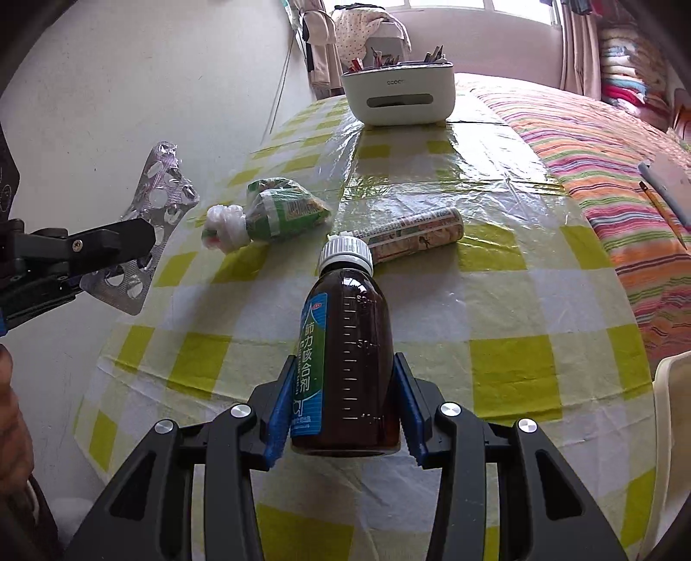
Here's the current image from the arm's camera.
(1) Where in the image do you see the brown syrup bottle, and how far from the camera (in inches)?
Solution: (350, 358), 3.7 inches
(2) Where in the image can you see the crumpled green wrapper?
Solution: (276, 214)
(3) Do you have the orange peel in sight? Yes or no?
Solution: No
(4) How far is the spot at (493, 202) from where the picture was taken (inches)? Just the number.
Solution: 8.8
(5) How far is the spot at (168, 283) from the spot at (479, 222) (inches)? Just the number.
Solution: 13.5
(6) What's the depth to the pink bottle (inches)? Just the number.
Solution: Not in the image
